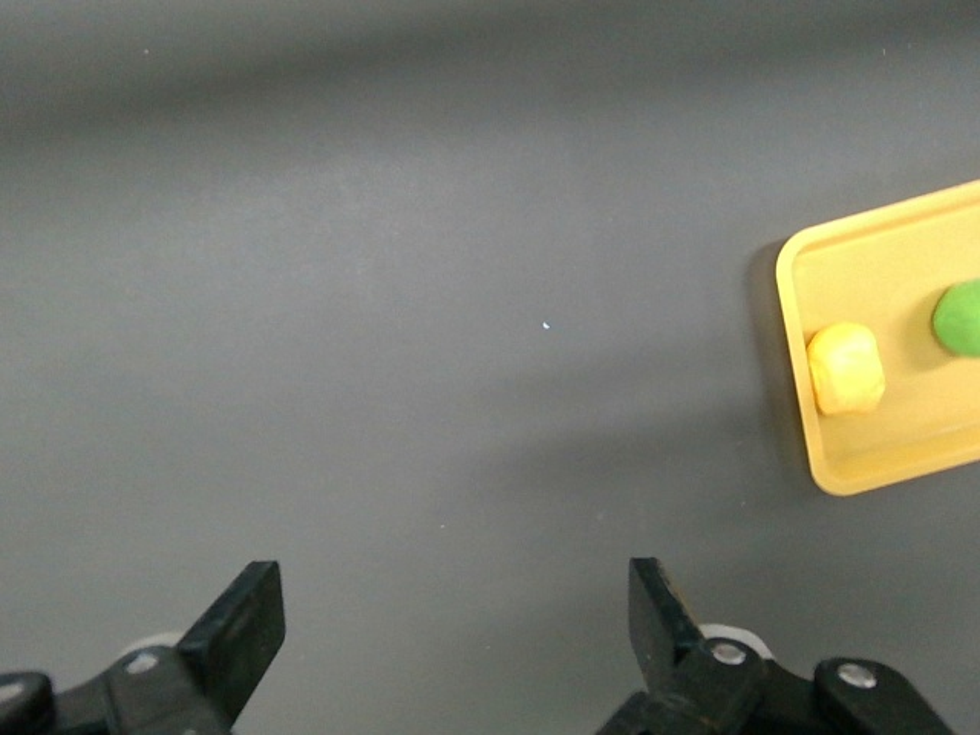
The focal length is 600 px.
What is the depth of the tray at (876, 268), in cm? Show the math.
Actual span ≈ 26.2 cm
Edge pixels: (874, 210), (921, 474)
Apparent span = √((921 - 874)² + (474 - 210)²) = 268 px
Distance = focal length × actual span / apparent span = 600 × 26.2 / 268 = 58.7 cm
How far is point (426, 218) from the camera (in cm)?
55.0
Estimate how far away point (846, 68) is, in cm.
54.1
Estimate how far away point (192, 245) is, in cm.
54.6
